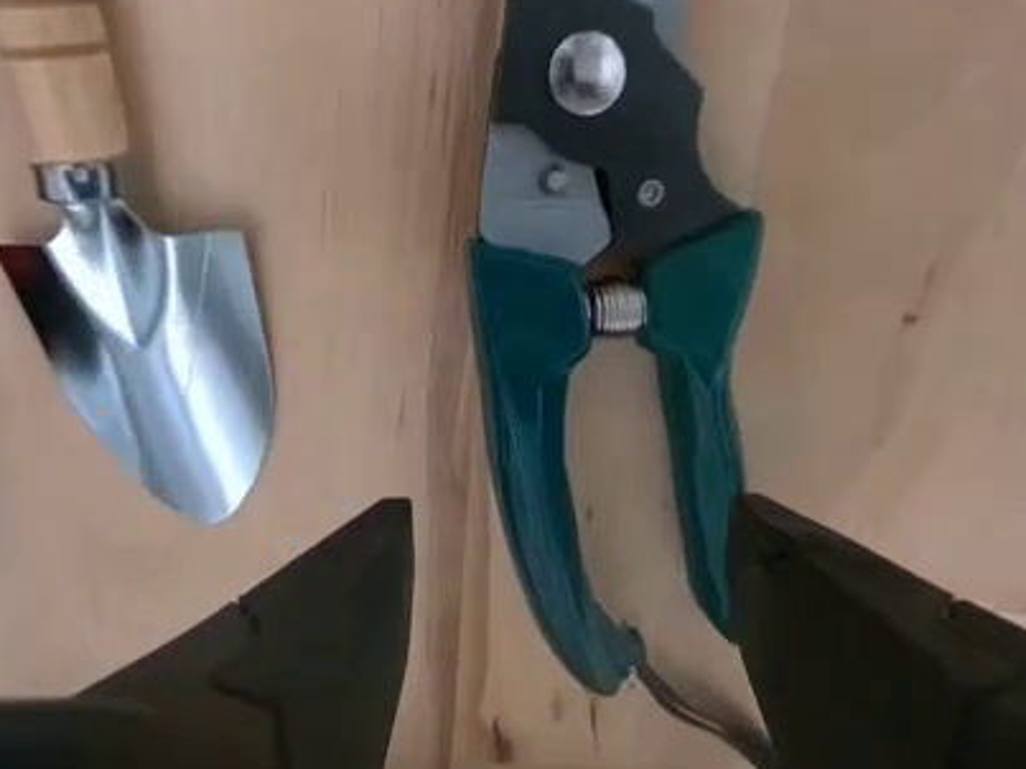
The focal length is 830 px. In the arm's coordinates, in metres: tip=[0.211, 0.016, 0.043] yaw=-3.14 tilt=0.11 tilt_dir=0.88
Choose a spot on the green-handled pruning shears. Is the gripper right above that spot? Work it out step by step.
Green-handled pruning shears: at (602, 319)
Going straight down, the gripper lands at: (574, 398)
Offset right in the image ≈ 0.004 m
Offset up in the image ≈ 0.013 m
Image right, in the arm's axes = (cos(yaw), sin(yaw)) = (cos(-3.14), sin(-3.14)) = (-1.000, -0.002)
Image up, in the arm's axes = (-sin(yaw), cos(yaw)) = (0.002, -1.000)
Move = offset right × image right + offset up × image up = 0.004 × (-1.000, -0.002) + 0.013 × (0.002, -1.000) = (-0.004, -0.013) m
Goal = tip + move = (0.211, 0.016) + (-0.004, -0.013) = (0.207, 0.003) m
Length of the move = √((-0.004)² + (-0.013)²) = 0.014 m
Lined up (within 0.02 m)? 0.014 < 0.02, so yes
